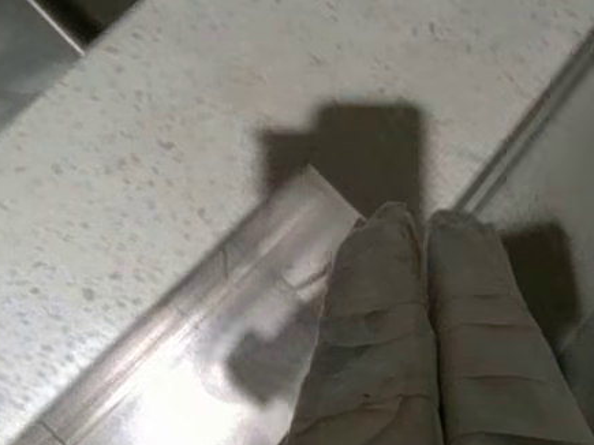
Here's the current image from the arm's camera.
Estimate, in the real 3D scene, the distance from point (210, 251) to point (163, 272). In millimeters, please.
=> 21
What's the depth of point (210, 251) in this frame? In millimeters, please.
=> 369
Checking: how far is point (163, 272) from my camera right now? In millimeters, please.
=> 369
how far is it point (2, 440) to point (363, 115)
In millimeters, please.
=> 200
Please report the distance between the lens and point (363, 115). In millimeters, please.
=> 368
